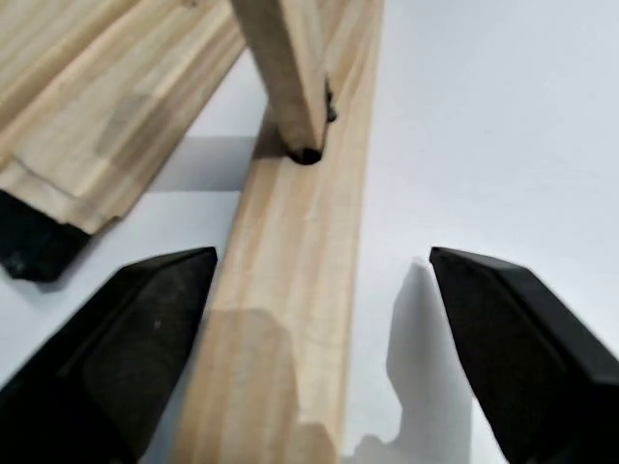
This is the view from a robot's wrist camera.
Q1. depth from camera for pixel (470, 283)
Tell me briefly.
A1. 7.4cm or so.

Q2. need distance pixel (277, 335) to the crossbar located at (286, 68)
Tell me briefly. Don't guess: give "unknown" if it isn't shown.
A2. Estimated: 5.4cm.

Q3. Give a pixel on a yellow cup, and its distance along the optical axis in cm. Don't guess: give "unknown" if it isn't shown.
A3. unknown

